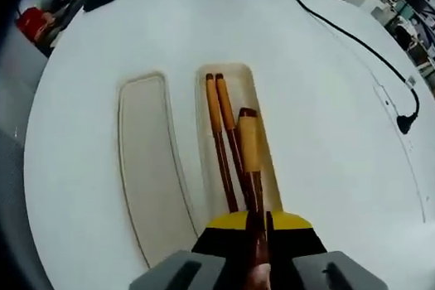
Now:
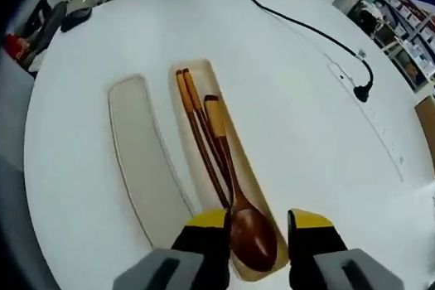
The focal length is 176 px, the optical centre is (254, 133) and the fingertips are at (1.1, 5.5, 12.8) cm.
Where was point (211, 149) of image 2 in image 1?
[239, 181]
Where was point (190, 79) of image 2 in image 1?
[223, 88]
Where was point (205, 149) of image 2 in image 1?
[228, 175]
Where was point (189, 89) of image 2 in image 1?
[221, 99]
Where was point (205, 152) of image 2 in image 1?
[228, 177]
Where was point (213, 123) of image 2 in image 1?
[245, 145]
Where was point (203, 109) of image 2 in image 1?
[235, 125]
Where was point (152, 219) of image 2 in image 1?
[149, 235]
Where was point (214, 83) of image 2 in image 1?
[251, 94]
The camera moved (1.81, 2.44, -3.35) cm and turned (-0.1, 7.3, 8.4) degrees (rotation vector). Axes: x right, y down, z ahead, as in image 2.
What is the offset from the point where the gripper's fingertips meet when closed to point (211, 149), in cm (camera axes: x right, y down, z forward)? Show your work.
In image 1: (239, 181)
Lens distortion: small
Corrected for the turn = (239, 181) rotated by (0.1, -7.3, -8.4) degrees = (223, 185)
Parallax in y = 185 - 149 = 36 px
Pixels from centre = 185 - 133 = 52 px
Depth = (focal length · move down - pixels from centre · move ahead) / parallax = (176 · 2.44 - 52 · (-3.35)) / 36 = (429.44 - (-174.2)) / 36 = 603.64 / 36 = 16.8 cm
Right of the camera = (x - centre x) · depth / focal length = (211 - 254) · 16.8 / 176 = -4.1 cm
Down from the camera = (y - centre y) · depth / focal length = (149 - 133) · 16.8 / 176 = 1.5 cm
From the fingertips = (right, down, depth) - fingertips = (-4.1, 1.5, 16.8) - (1.1, 5.5, 12.8) = (-5.2, -4.0, 4.0) cm
If I closed now, would that point be between the fingertips? no
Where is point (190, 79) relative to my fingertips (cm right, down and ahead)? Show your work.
In image 1: (223, 88)
Lens distortion: too large to triangulate
Estimated depth ≈ 19.0 cm
Right of the camera ≈ -7.6 cm
Down from the camera ≈ -6.3 cm
From the fingertips = (right, down, depth) - fingertips = (-7.6, -6.3, 19.0) - (1.1, 5.5, 12.8) = (-8.7, -11.8, 6.2) cm
If I closed now, would that point be between the fingertips? no
